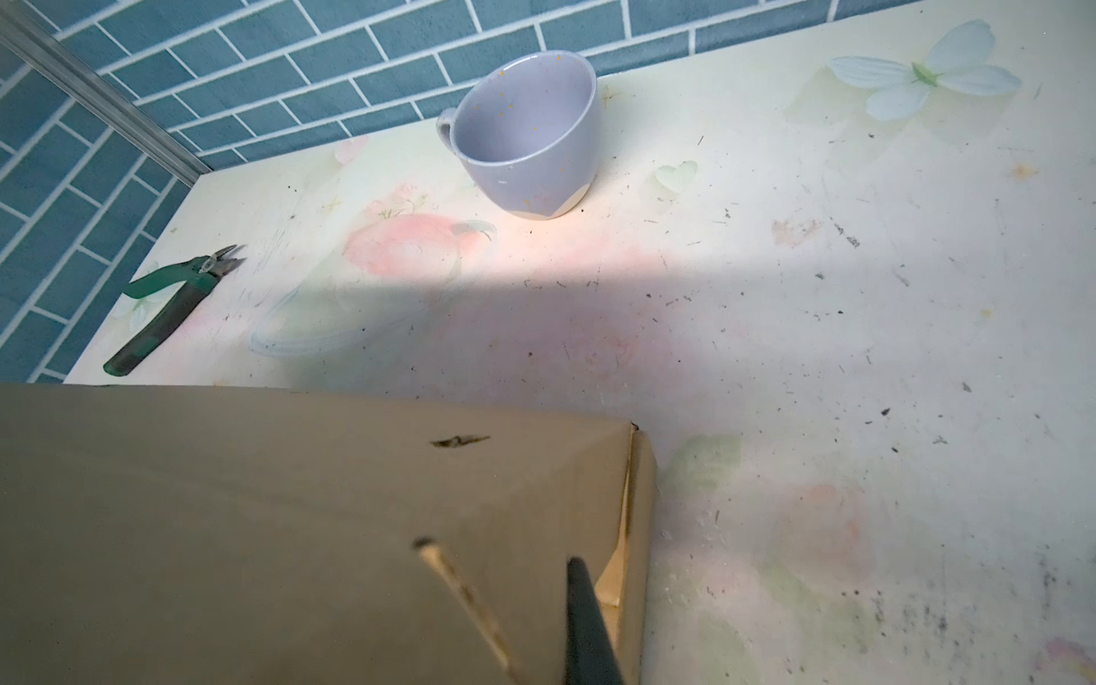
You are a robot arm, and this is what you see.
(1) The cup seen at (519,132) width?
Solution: approximately 123mm
